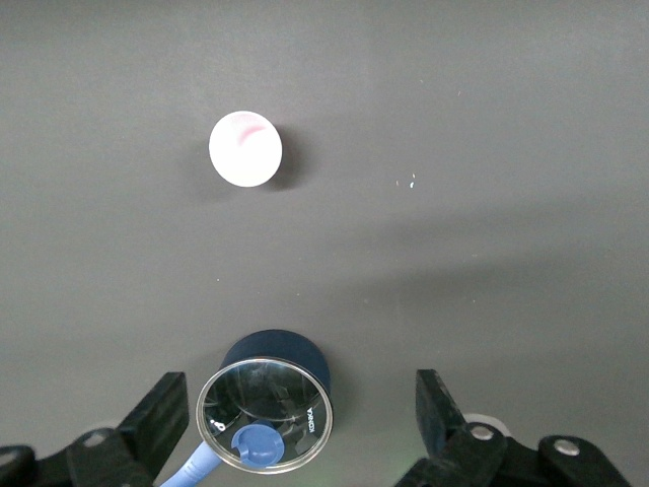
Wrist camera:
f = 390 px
**The pink cup width?
1. 0.039 m
2. 0.077 m**
2

**Distance between the blue pot located at (x=277, y=354) and the pink cup located at (x=244, y=148) please
1. 0.145 m
2. 0.257 m**
2

**camera to the pink cup distance pls
1. 0.987 m
2. 0.478 m
3. 0.232 m**
2

